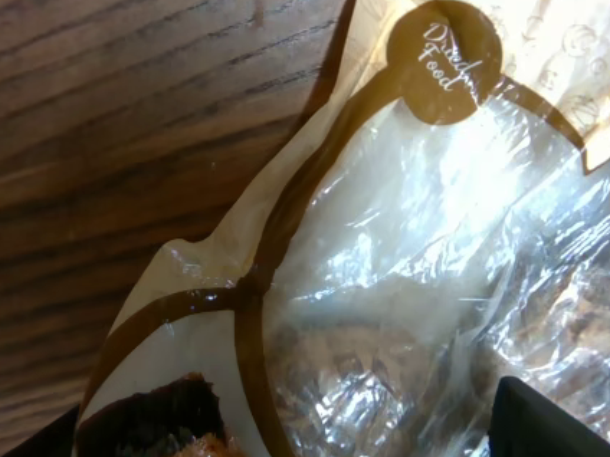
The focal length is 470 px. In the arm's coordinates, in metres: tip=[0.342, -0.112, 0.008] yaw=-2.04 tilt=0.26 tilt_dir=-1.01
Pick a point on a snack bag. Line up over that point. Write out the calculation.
Snack bag: at (474, 237)
Going straight down, the gripper lands at: (300, 379)
Offset right in the image ≈ 0.037 m
Offset up in the image ≈ 0.033 m
Image right, in the arm's axes = (cos(yaw), sin(yaw)) = (cos(-2.04), sin(-2.04)) = (-0.452, -0.892)
Image up, in the arm's axes = (-sin(yaw), cos(yaw)) = (0.892, -0.452)
Move = offset right * image right + offset up * image up = 0.037 * (-0.452, -0.892) + 0.033 * (0.892, -0.452) = (0.013, -0.048) m
New position = tip + move = (0.342, -0.112) + (0.013, -0.048) = (0.355, -0.160) m
Length of the move = sqrt(0.013^2 + (-0.048)^2) = 0.050 m
Lined up before moving (within 0.02 m)? 0.050 >= 0.02, so no
